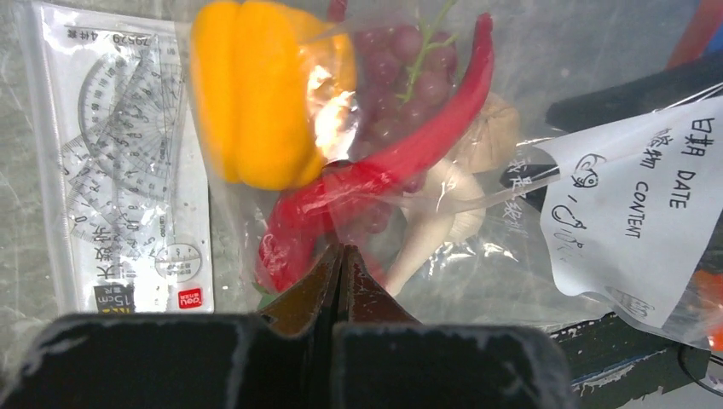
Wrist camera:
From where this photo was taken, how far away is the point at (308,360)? Approximately 0.047 m.
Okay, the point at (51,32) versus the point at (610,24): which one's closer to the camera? The point at (51,32).
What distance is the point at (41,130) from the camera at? Approximately 0.188 m.
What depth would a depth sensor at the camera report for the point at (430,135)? Approximately 0.181 m.
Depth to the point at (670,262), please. Approximately 0.165 m.
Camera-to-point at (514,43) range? Approximately 0.255 m.
